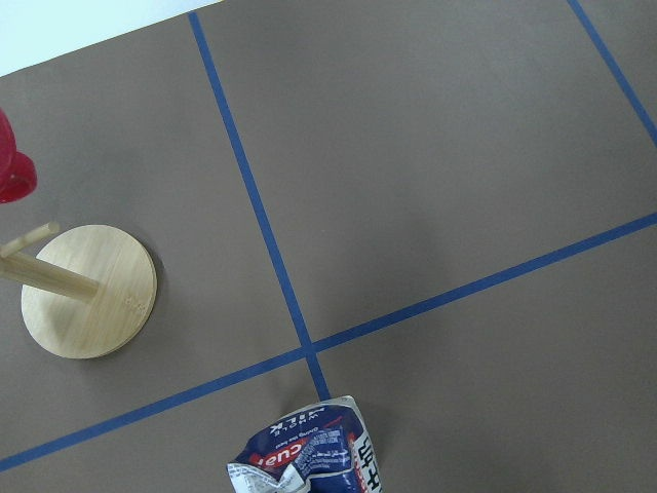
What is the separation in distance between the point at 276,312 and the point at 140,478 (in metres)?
0.18

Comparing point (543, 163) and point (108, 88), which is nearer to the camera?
point (543, 163)

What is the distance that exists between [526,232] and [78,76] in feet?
1.63

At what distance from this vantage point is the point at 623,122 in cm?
47.7

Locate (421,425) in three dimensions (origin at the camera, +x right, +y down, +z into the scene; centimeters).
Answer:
(8.0, 15.3, 41.5)

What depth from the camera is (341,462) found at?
228mm

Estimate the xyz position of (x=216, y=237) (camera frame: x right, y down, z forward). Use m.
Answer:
(-0.110, -0.011, 0.466)

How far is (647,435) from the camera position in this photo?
405 mm

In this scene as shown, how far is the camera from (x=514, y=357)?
42.6cm

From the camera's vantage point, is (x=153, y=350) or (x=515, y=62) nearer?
(x=153, y=350)

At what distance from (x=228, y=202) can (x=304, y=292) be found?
4.66 inches

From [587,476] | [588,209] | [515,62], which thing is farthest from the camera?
[515,62]

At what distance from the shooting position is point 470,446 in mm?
409

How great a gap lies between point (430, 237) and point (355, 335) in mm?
117

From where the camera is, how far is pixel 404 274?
44.9 centimetres

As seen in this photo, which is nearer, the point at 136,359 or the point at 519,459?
the point at 519,459

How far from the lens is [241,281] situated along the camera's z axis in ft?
1.49

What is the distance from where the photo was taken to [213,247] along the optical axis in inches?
18.26

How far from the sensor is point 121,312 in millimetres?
439

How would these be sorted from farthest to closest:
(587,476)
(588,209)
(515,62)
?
(515,62) > (588,209) > (587,476)

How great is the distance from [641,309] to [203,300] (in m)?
0.40

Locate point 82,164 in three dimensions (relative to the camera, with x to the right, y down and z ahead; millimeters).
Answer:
(-254, -87, 492)

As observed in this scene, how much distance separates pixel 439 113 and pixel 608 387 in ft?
0.98
